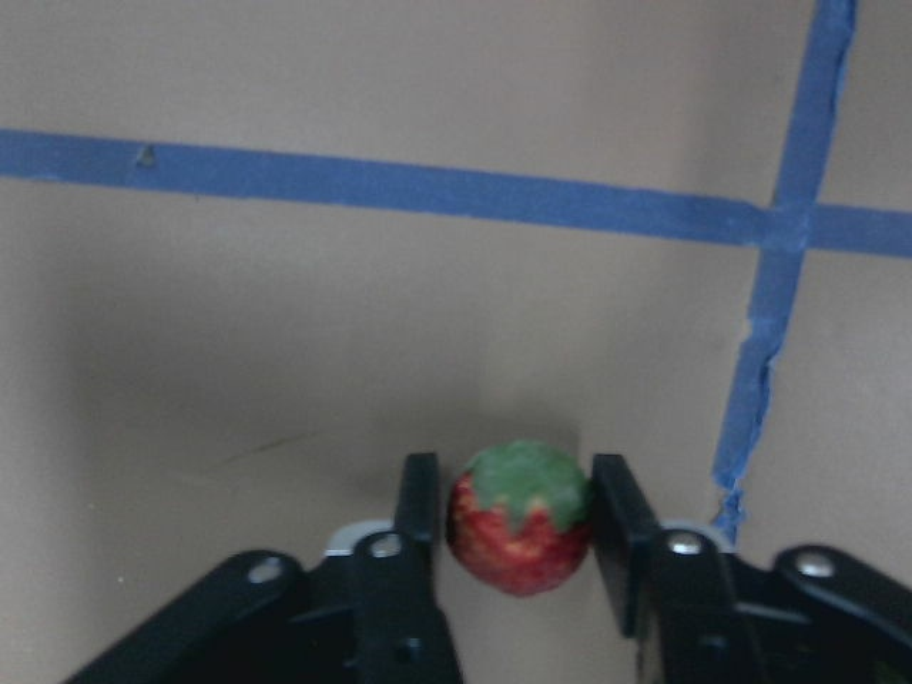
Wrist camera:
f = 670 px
1. Does a 1.1 centimeters opening suffice to grasp the strawberry across its width? True or false?
False.
2. Give the depth of the strawberry relative to the camera.
About 13.1 centimeters.
